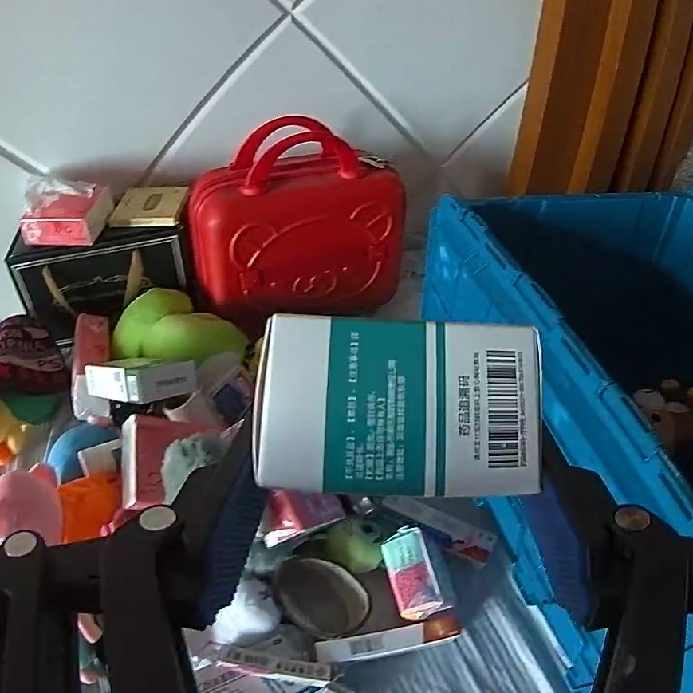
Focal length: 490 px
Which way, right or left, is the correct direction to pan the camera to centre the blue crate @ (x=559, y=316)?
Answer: right
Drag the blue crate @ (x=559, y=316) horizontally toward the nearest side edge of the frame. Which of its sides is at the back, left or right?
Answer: left
